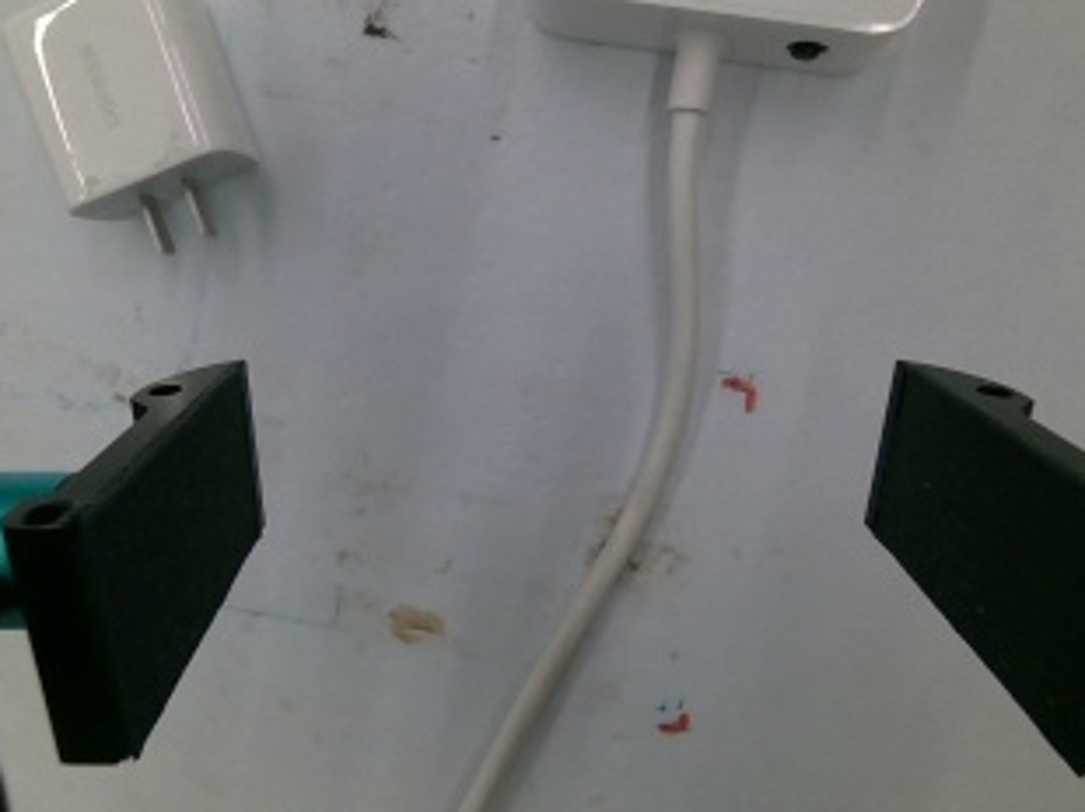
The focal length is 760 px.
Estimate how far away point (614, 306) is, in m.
0.20
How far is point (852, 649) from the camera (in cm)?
21.0
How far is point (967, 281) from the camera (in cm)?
19.4
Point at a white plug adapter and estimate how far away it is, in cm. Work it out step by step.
Pixel: (113, 47)
Edges: (46, 147), (229, 77)
Apparent size = √((229 − 46)² + (147 − 77)²) = 196 px
Actual size ≈ 4.8 cm
Distance from the camera = focal length × actual size / apparent size = 760 × 4.8 / 196 = 18.6 cm
